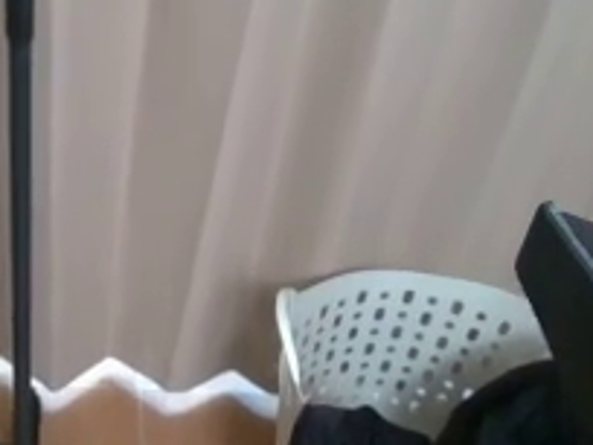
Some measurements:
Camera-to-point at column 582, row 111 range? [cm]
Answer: 131 cm
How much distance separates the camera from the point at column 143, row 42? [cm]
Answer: 117 cm
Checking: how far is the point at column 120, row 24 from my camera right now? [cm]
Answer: 113 cm
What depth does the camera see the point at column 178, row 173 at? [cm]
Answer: 127 cm
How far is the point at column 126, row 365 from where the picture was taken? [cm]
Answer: 153 cm
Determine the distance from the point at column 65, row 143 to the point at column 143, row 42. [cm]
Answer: 16 cm
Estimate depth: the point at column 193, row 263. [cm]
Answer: 135 cm
